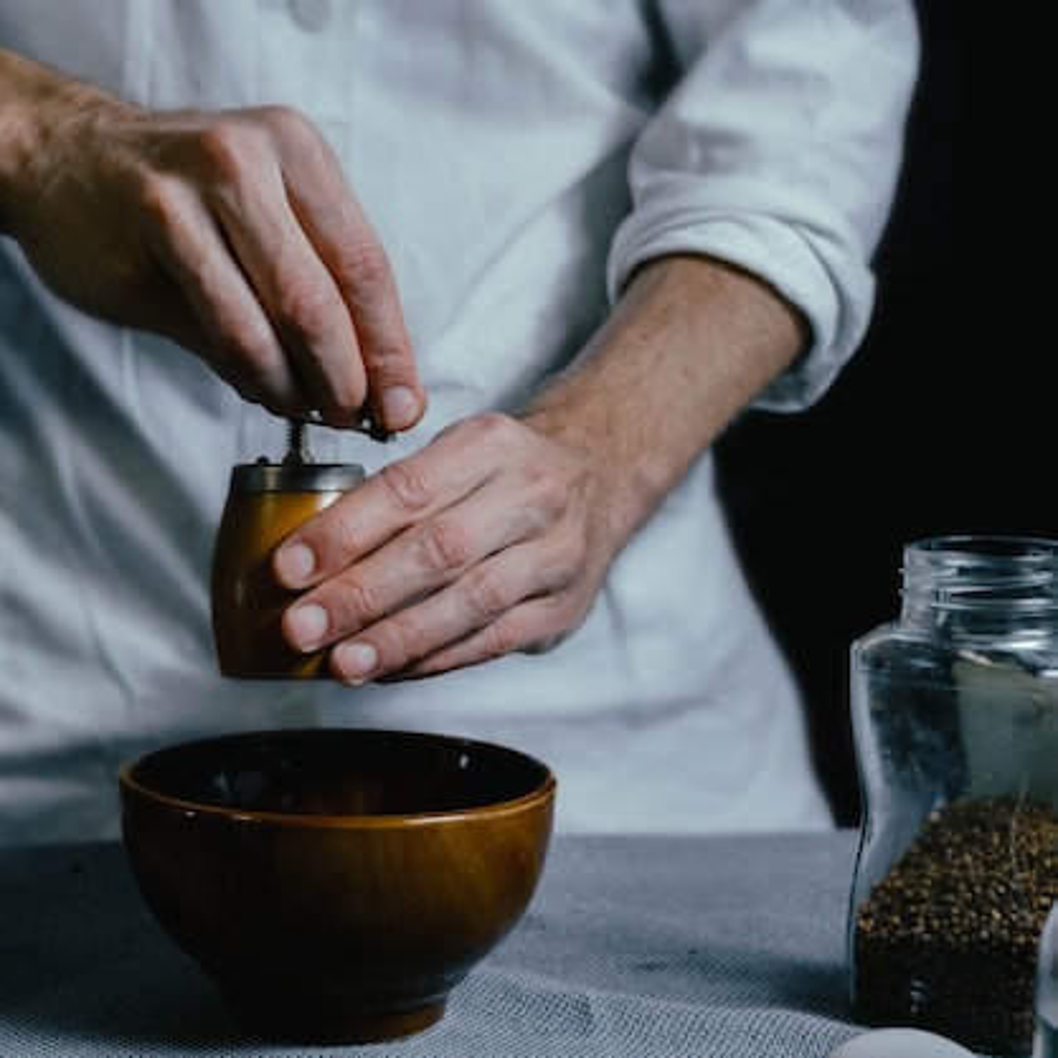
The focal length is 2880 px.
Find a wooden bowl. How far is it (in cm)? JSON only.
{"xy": [338, 871], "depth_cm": 78.9}
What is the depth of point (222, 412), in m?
1.085
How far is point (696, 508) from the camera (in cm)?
115.8
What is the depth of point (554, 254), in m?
1.110
